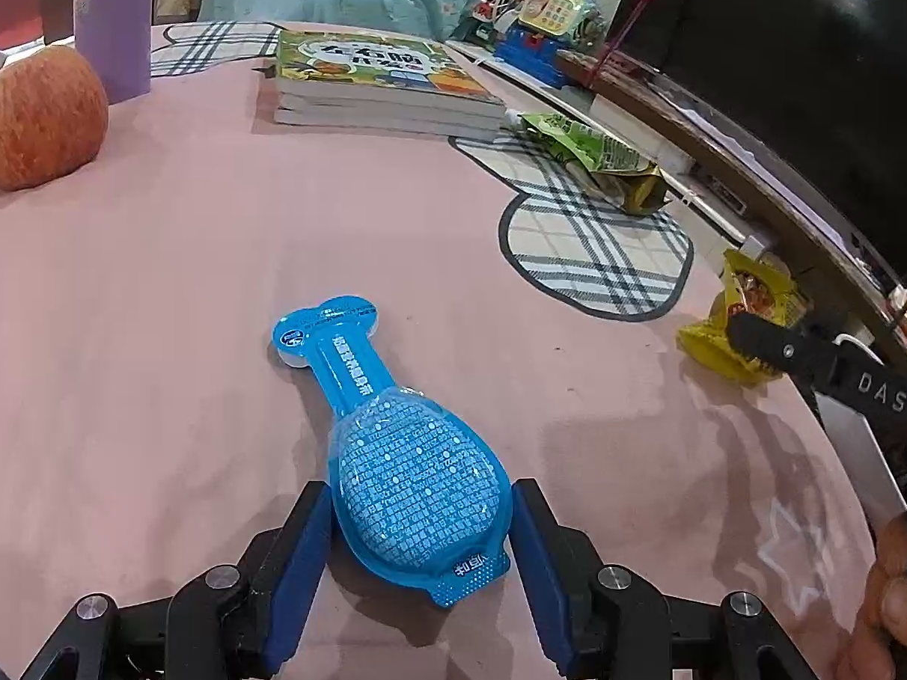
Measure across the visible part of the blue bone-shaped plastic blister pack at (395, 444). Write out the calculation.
True span ≈ 3.8 cm
Opposite edges: (330, 483), (449, 412)
Apparent span = √((449 − 330)² + (483 − 412)²) = 139 px
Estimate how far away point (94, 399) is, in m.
0.115
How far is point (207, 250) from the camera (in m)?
0.162
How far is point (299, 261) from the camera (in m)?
0.169
